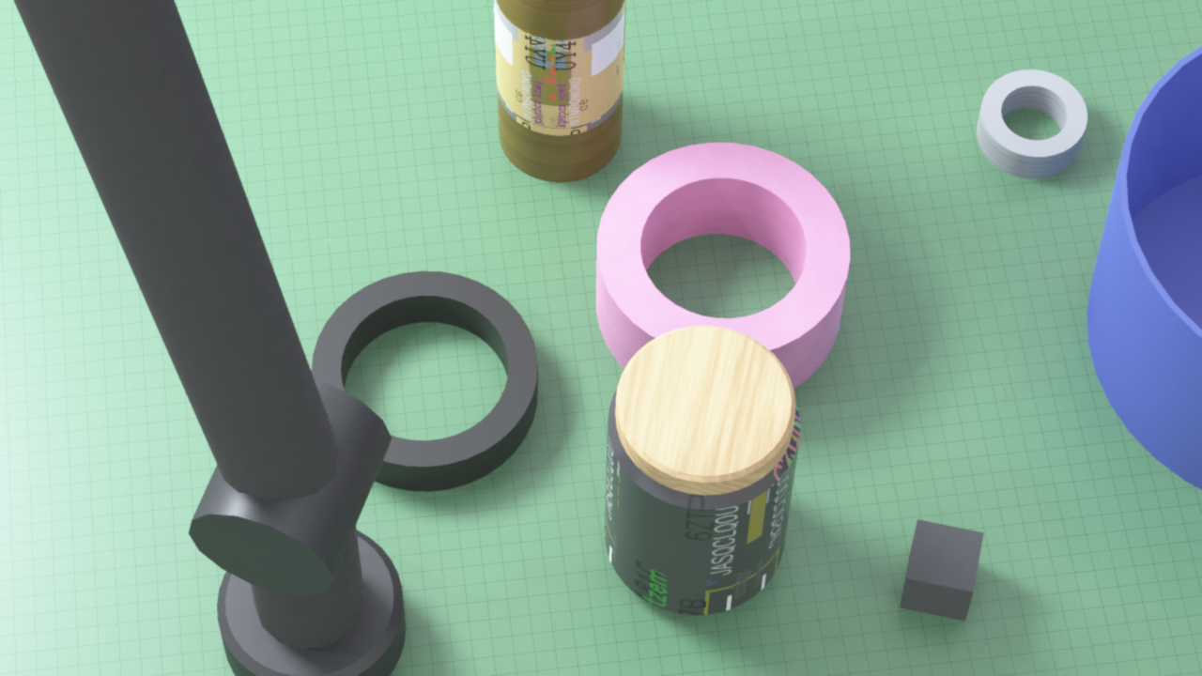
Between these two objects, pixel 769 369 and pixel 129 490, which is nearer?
pixel 769 369

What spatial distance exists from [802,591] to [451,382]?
0.191 meters

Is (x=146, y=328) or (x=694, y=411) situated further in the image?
(x=146, y=328)

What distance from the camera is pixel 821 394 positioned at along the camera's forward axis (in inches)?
54.81

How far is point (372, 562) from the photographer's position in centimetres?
130.7

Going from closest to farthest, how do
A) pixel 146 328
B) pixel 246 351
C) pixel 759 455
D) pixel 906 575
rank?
pixel 246 351 < pixel 759 455 < pixel 906 575 < pixel 146 328

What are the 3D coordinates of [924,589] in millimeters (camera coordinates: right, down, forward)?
(141, 109, 1317)

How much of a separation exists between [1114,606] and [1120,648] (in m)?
0.021

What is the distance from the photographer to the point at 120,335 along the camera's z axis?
140.4 cm

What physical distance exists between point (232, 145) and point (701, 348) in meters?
0.313

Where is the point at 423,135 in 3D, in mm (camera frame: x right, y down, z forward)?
(-86, -98, 1463)

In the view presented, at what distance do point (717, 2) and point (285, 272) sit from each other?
26.2cm

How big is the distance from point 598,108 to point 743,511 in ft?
0.805

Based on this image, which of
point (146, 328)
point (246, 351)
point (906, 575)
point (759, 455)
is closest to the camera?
point (246, 351)

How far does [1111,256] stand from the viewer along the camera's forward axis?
133.9cm

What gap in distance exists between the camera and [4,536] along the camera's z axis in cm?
135.0

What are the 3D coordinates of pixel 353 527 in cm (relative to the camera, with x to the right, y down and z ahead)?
(-9.8, 7.5, 119.7)

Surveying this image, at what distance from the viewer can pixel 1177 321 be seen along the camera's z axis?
4.218ft

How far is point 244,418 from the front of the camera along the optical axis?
1.121 meters

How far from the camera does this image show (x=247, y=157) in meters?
1.455

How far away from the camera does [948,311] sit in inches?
55.75

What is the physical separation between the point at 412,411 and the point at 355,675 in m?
0.150

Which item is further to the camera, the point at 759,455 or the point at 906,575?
the point at 906,575
